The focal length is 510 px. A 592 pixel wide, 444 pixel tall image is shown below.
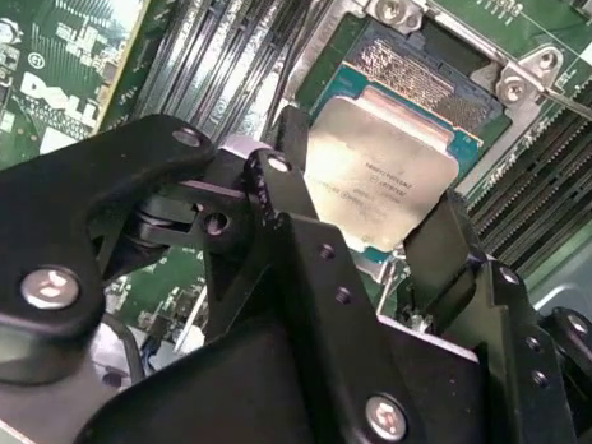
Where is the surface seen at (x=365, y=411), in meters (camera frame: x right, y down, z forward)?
(0.008, 0.023, 0.061)

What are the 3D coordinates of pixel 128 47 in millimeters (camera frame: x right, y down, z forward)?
(-42, -44, 129)

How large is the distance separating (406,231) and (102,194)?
9.5 centimetres

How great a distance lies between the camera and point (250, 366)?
0.070 meters

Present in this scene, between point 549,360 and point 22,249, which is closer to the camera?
point 22,249

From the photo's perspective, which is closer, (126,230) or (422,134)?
(126,230)

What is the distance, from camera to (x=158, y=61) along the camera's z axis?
6.36 inches

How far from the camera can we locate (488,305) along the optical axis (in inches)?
4.13

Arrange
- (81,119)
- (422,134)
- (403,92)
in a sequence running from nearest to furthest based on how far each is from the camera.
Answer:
(422,134) < (403,92) < (81,119)

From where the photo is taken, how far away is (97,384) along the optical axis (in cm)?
6.5

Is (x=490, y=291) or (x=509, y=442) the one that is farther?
(x=490, y=291)

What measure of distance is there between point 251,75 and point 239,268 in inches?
3.06

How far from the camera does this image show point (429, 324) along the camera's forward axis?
12.6 centimetres

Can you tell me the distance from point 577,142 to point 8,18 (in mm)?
189

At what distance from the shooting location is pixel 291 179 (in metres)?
0.110

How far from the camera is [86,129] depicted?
182 mm

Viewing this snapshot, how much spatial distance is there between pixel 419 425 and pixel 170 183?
6.3cm

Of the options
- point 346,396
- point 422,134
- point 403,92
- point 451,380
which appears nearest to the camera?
point 346,396

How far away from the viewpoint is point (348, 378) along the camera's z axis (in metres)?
0.064

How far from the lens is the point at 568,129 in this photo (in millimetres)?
160

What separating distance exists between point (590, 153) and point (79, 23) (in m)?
0.174

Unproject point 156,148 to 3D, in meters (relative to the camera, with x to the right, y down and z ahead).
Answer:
(-0.027, -0.014, 0.098)

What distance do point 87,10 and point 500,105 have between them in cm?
13.3
